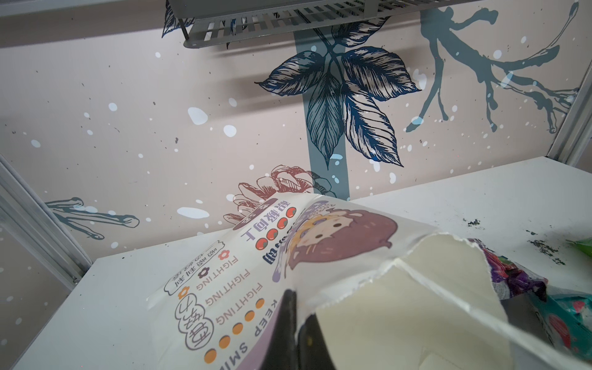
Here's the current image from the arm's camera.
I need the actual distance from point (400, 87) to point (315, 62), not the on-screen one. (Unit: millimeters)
187mm
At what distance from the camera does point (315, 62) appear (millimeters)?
381mm
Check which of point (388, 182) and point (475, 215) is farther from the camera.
Point (388, 182)
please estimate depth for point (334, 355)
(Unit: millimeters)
133mm
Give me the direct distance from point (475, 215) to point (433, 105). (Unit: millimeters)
230mm
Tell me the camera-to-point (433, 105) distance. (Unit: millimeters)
455mm
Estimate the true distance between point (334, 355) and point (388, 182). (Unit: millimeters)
453mm
